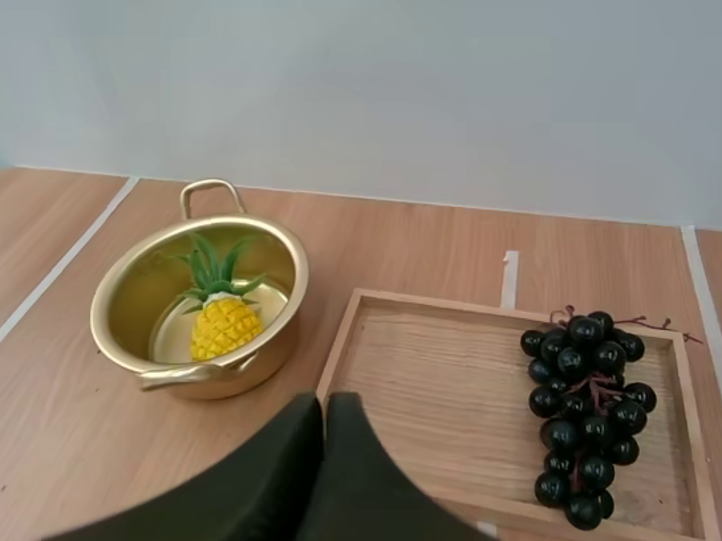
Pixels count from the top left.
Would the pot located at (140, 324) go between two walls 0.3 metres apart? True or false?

True.

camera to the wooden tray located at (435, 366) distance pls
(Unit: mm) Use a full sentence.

Relative to the camera, the wooden tray located at (435, 366) sits at a depth of 403 millimetres.

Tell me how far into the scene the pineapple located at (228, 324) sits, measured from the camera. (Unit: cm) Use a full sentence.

Measured from the camera, the pineapple located at (228, 324) is 38.3 centimetres away.

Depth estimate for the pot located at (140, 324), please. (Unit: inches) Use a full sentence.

In camera coordinates, the pot located at (140, 324) has a depth of 16.8 inches.

